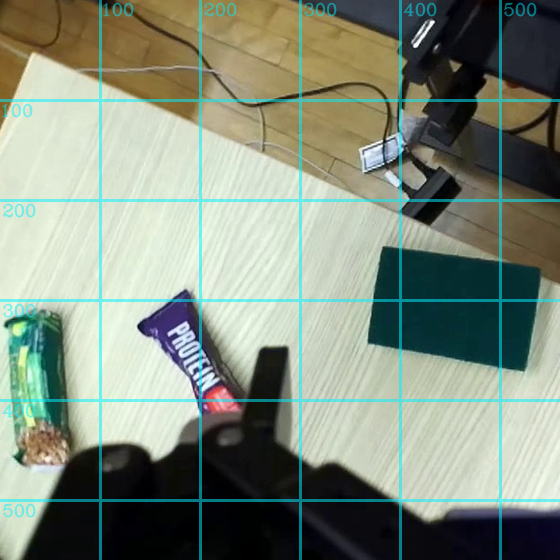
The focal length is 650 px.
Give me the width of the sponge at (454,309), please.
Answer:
2.7 in
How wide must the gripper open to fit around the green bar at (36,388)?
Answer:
1.8 in
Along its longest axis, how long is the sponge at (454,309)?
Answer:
4.4 in
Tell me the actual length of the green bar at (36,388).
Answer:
5.1 in
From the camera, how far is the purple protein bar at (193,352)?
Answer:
19.3 in
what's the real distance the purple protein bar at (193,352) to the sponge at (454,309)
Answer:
7.8 in
